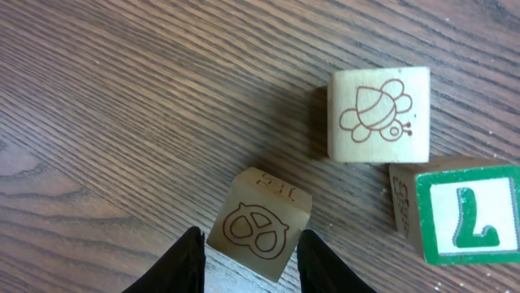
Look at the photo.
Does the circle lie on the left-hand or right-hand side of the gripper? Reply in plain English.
My answer: right.
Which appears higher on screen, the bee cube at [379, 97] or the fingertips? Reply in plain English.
The bee cube at [379, 97] is higher in the image.
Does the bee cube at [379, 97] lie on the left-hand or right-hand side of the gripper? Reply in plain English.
My answer: right.
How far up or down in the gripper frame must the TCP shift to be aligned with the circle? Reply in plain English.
Just 4.1 cm up.
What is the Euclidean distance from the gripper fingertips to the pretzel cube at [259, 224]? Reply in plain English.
The gap is 1.0 cm.
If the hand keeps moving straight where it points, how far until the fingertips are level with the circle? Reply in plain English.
Approximately 0.5 cm.
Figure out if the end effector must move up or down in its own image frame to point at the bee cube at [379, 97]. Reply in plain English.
That's a move up.
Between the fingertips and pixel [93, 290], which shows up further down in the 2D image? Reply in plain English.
In the 2D image, pixel [93, 290] appears further down.
